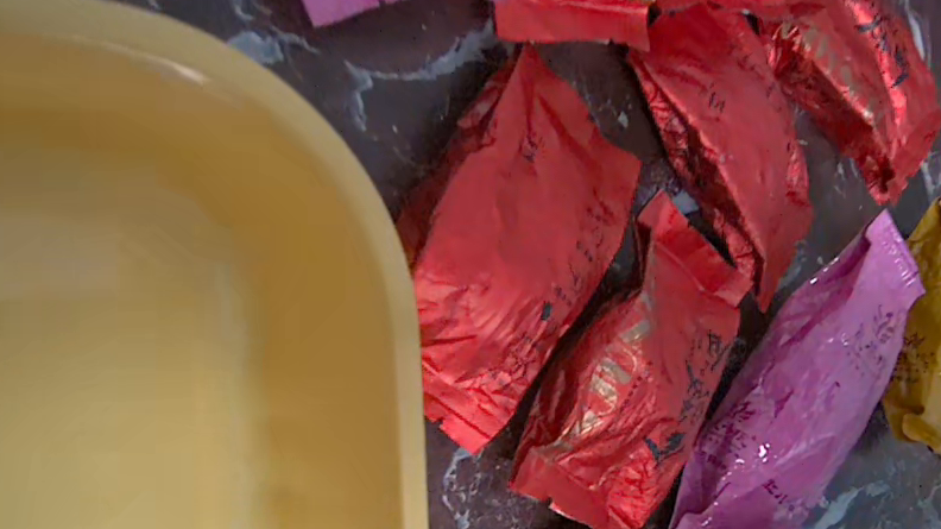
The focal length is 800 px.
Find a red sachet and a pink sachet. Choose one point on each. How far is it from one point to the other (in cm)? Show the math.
Red sachet: pixel (515, 221), depth ≈ 21.6 cm
Pink sachet: pixel (783, 429), depth ≈ 28.8 cm
Difference across the image ≈ 10.9 cm
Depth difference = 28.8 - 21.6 = 7.2 cm
Distance = √(difference across the image² + depth difference²) = √(10.9² + 7.2²) = 13.1 cm
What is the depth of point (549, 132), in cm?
22.9
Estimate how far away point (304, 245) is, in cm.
15.7
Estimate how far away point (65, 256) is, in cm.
16.5
